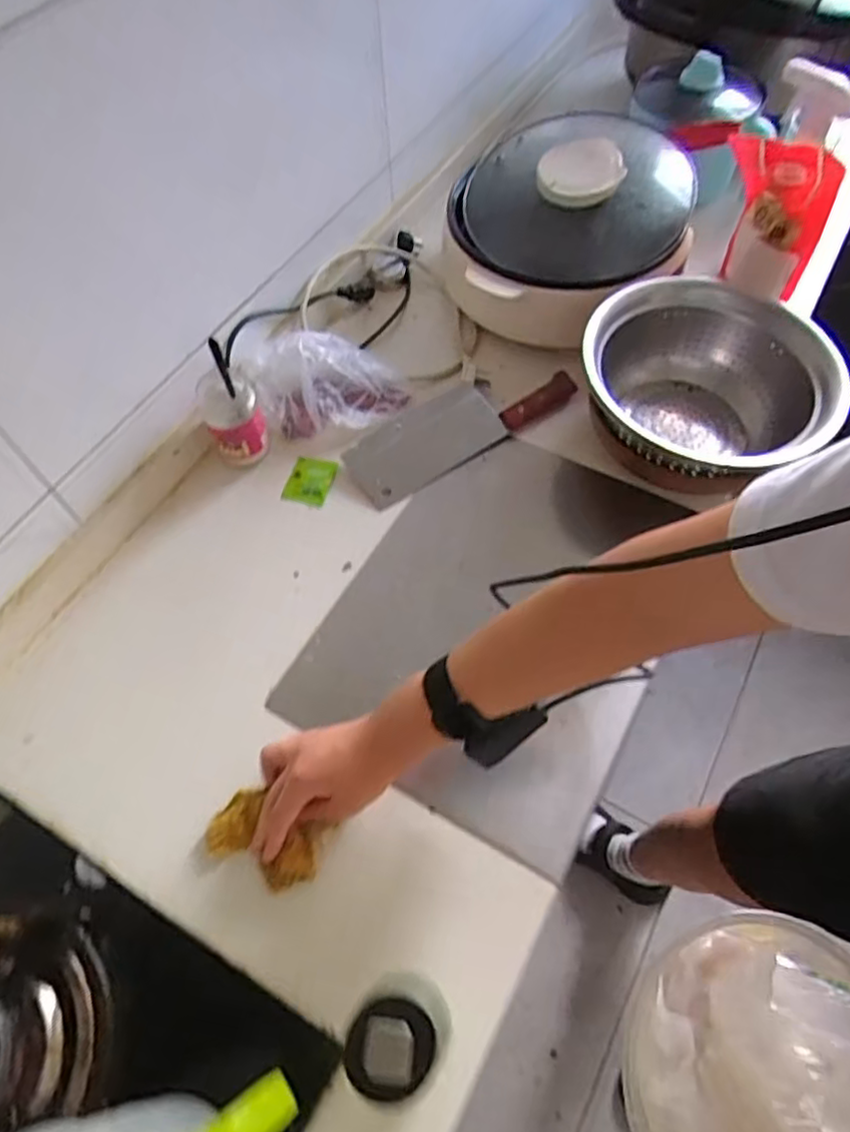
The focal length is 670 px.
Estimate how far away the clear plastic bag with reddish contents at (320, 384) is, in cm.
75.2
